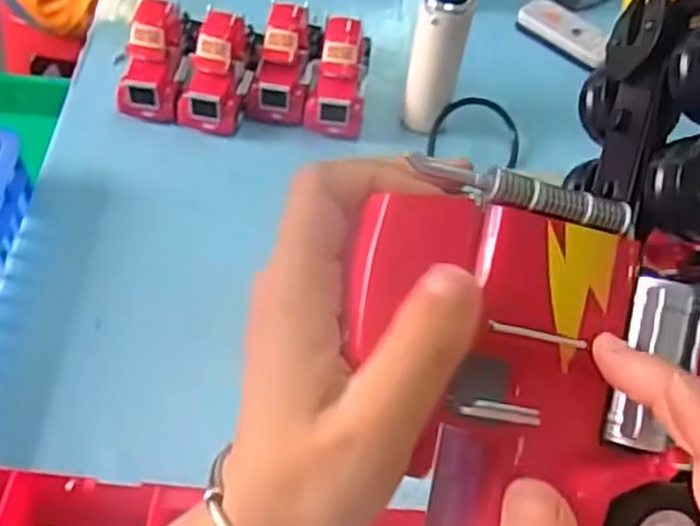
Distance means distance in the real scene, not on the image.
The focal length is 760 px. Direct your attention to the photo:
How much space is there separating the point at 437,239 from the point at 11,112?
1384 mm

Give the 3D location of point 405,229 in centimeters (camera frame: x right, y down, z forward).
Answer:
(1.6, -1.0, 21.8)

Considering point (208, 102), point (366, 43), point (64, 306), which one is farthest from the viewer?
point (366, 43)

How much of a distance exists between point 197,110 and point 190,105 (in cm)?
1.9

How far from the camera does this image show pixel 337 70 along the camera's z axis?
0.988 meters

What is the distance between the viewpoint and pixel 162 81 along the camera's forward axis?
0.983 m

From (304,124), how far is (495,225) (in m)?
0.820

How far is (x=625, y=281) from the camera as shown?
225mm

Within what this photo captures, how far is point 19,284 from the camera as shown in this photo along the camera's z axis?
2.796 ft

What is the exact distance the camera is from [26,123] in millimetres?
1426

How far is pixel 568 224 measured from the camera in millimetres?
219

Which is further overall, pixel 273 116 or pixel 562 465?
pixel 273 116

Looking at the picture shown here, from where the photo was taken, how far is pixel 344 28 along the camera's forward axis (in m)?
1.011

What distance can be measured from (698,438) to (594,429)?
0.161 feet

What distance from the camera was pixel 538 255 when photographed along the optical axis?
0.713 ft

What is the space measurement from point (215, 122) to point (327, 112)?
0.484 ft

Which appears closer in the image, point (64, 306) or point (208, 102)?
point (64, 306)

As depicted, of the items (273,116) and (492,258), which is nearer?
(492,258)

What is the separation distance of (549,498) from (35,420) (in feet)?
2.251

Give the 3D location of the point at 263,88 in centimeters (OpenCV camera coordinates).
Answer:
(-11.2, -22.7, 99.2)

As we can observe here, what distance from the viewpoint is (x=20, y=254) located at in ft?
2.895

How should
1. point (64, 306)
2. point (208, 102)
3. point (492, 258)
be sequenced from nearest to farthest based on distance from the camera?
point (492, 258) → point (64, 306) → point (208, 102)

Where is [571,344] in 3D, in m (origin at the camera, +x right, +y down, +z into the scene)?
(0.064, 0.023, 0.219)
